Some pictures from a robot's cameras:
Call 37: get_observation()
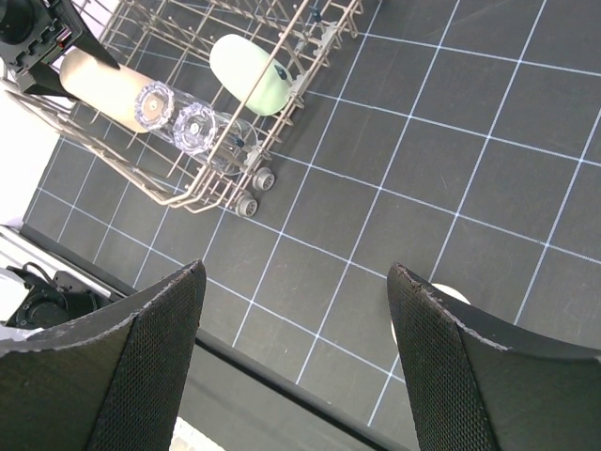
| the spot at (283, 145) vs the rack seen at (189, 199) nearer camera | The rack seen at (189, 199). |
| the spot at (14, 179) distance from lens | 0.739 meters. |
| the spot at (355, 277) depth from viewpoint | 0.493 meters. |
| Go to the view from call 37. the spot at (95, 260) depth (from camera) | 0.649 meters. |
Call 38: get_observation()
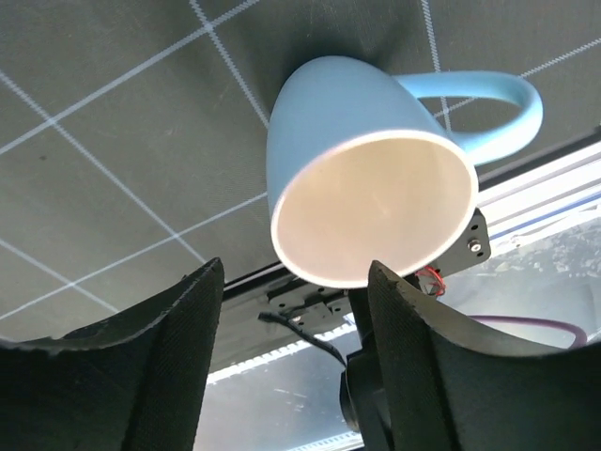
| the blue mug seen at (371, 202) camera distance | 0.194 meters. |
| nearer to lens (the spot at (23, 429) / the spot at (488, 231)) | The spot at (23, 429). |
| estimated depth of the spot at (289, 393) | 0.500 meters. |
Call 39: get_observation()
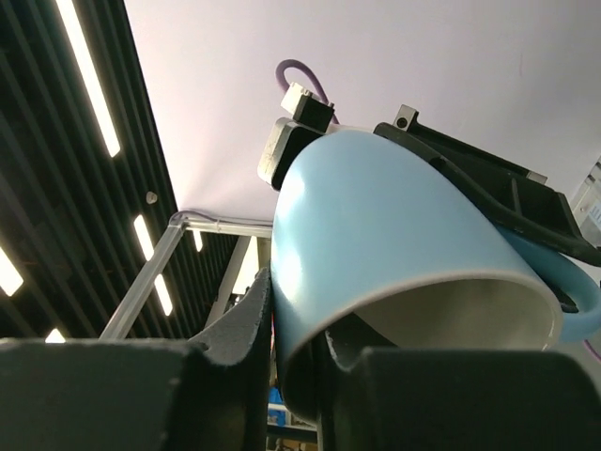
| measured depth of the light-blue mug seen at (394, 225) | 0.106 meters. |
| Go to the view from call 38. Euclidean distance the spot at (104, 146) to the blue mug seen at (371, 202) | 0.162 meters. |
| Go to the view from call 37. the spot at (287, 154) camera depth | 0.558 meters. |
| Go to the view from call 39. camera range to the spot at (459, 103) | 0.694 meters. |
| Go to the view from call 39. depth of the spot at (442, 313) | 0.150 meters. |
